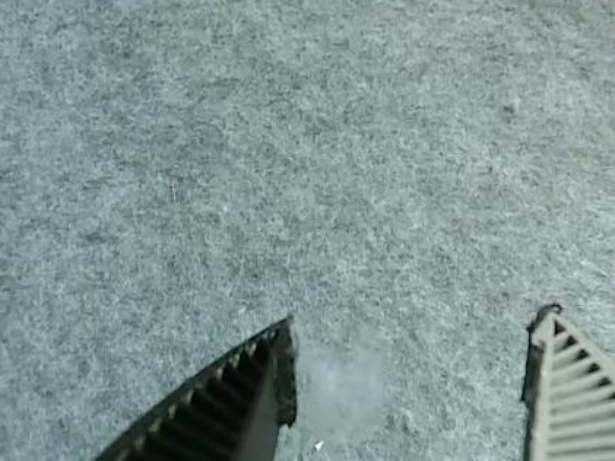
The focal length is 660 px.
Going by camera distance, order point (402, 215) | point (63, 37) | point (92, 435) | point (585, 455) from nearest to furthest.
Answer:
point (585, 455), point (92, 435), point (402, 215), point (63, 37)

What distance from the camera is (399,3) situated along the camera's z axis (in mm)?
246

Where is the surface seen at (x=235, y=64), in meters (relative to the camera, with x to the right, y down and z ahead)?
(-0.025, -0.058, 0.234)

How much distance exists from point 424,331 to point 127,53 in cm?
14.0

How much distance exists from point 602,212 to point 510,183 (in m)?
0.03

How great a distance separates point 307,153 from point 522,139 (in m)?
0.07

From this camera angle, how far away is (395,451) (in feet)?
0.60

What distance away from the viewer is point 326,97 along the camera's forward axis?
0.23m

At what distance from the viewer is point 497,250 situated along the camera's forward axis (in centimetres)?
20.7

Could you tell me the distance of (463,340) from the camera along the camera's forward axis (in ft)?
0.64

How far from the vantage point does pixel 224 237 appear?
0.684 feet

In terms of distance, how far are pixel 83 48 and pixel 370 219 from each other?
117 mm

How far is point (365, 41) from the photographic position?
239 mm

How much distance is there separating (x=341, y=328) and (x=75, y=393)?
3.06 inches

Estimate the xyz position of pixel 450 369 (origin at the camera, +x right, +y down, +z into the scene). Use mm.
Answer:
(42, 41, 192)

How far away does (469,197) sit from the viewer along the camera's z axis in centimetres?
21.4

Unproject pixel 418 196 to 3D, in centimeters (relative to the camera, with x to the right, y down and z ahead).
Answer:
(3.6, -1.1, 21.4)

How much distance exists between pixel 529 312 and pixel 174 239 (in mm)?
112

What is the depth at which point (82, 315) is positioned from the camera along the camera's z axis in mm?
198

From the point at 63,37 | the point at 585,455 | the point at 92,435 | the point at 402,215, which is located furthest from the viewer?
the point at 63,37

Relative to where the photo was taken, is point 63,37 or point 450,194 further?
point 63,37

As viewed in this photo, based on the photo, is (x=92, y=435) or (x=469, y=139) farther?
(x=469, y=139)

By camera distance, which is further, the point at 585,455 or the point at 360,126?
the point at 360,126
